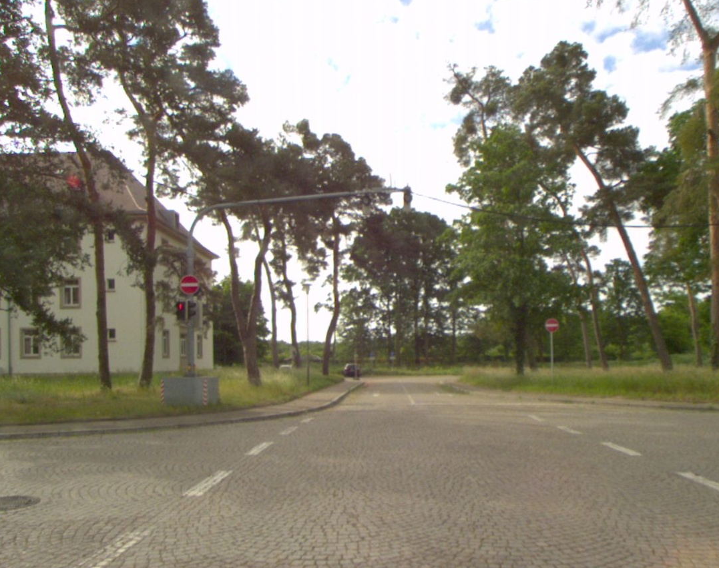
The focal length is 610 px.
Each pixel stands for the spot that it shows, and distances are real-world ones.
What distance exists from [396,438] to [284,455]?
2772 millimetres

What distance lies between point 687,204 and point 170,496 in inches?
924

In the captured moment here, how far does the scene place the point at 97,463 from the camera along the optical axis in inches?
382

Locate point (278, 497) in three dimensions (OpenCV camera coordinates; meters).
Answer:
(-1.00, 2.63, 7.19)

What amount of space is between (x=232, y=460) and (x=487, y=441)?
4949mm

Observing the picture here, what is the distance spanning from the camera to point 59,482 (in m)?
8.36

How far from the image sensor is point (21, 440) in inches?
514

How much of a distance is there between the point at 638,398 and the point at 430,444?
14.2m

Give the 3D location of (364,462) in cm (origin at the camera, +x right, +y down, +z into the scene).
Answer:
(7, 284, 931)

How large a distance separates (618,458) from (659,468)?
934 millimetres

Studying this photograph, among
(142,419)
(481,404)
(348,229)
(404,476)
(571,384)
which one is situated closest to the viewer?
(404,476)

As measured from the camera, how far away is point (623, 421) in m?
15.3

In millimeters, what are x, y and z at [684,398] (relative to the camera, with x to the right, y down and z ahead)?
(11489, 4077, 20961)

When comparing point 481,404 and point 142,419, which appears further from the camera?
point 481,404

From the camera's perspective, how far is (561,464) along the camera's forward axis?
8.86m

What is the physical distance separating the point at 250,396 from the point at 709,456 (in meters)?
16.4

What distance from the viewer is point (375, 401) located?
966 inches

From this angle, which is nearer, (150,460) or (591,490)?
(591,490)

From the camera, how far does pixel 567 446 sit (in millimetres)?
10764

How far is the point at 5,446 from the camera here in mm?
12805

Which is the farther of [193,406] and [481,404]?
[481,404]

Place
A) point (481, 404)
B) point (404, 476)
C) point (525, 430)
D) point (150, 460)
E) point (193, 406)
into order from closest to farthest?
point (404, 476), point (150, 460), point (525, 430), point (193, 406), point (481, 404)

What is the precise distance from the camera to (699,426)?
14.0m
